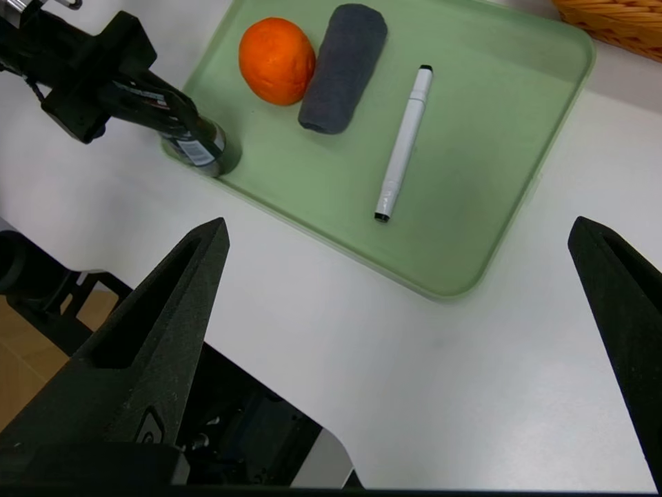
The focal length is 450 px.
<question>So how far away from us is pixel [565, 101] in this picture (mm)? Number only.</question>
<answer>375</answer>
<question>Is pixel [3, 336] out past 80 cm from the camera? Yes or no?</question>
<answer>Yes.</answer>
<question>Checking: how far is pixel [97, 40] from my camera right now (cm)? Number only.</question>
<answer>37.7</answer>
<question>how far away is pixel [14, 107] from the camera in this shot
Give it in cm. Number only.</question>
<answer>61.4</answer>
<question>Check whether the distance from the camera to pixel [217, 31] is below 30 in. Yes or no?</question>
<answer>Yes.</answer>
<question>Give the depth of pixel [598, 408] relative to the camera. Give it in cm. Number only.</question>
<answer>32.2</answer>
